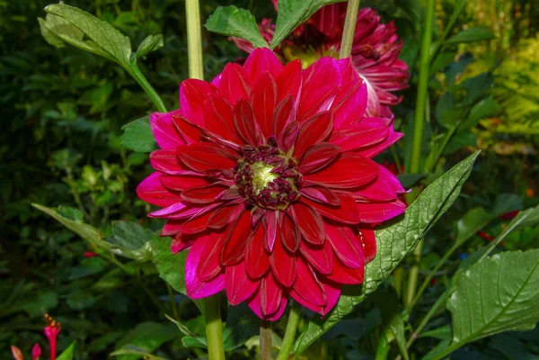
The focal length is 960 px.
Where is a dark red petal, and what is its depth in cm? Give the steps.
Pixel: (346, 173)
Edges: (304, 180), (377, 166)
Size in the image = √((377 - 304)² + (180 - 166)²) = 74 px
True size ≈ 2.9 cm
Depth = focal length · true size / size in the image = 960 · 2.9 / 74 = 37.6 cm
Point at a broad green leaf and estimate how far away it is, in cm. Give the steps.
Pixel: (394, 246)
Edges: (299, 352), (477, 152)
Size in the image = √((477 - 299)² + (352 - 152)²) = 268 px
True size ≈ 10.9 cm
Depth = focal length · true size / size in the image = 960 · 10.9 / 268 = 39.0 cm
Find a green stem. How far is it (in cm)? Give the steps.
Pixel: (145, 85)
Edges: (130, 64), (165, 112)
Size in the image = √((165 - 130)² + (112 - 64)²) = 59 px
True size ≈ 2.7 cm
Depth = focal length · true size / size in the image = 960 · 2.7 / 59 = 43.9 cm
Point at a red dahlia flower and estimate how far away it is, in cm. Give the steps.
Pixel: (272, 181)
Edges: (267, 319), (278, 59)
Size in the image = √((278 - 267)² + (319 - 59)²) = 260 px
True size ≈ 10.4 cm
Depth = focal length · true size / size in the image = 960 · 10.4 / 260 = 38.4 cm
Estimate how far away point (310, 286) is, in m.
0.383
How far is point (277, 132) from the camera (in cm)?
38.7
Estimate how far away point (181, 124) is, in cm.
38.9
